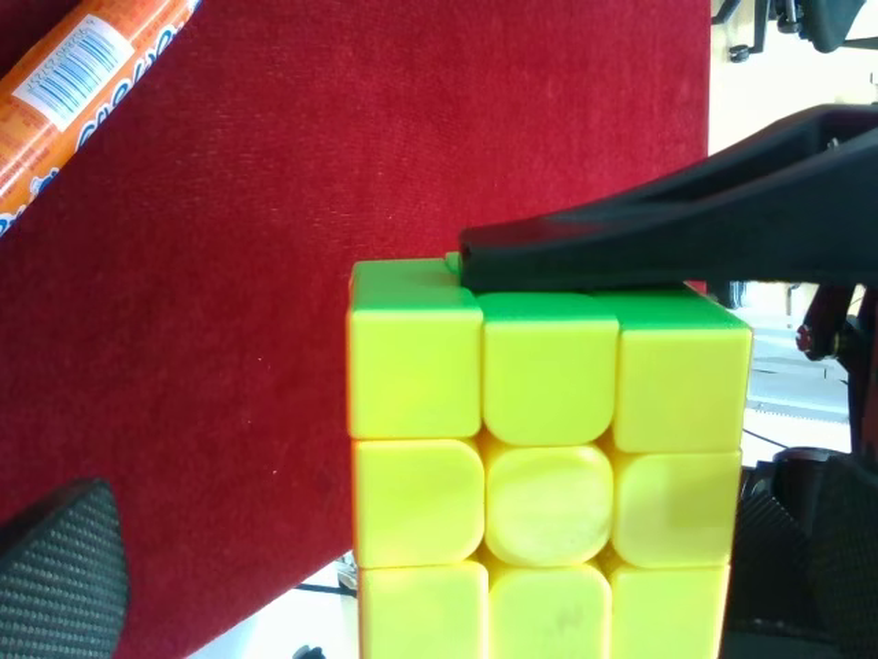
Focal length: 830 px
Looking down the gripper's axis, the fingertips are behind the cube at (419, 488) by 6 millimetres.
